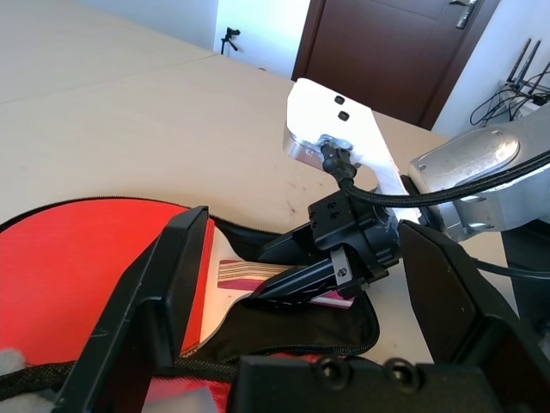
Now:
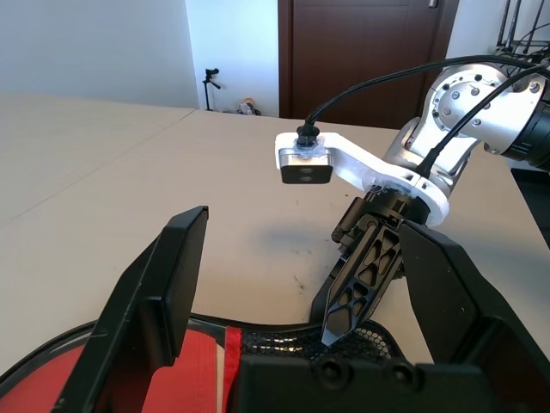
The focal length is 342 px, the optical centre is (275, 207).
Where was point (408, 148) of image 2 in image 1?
moved
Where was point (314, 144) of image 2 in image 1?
moved
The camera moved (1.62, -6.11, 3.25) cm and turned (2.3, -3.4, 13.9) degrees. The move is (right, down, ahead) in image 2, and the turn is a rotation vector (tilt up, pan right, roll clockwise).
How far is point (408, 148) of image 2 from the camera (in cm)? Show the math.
In image 1: it moved, so can't triangulate
Depth by eye: about 27.6 cm
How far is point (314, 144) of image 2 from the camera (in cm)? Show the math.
In image 1: it moved, so can't triangulate
Depth by eye: about 27.6 cm
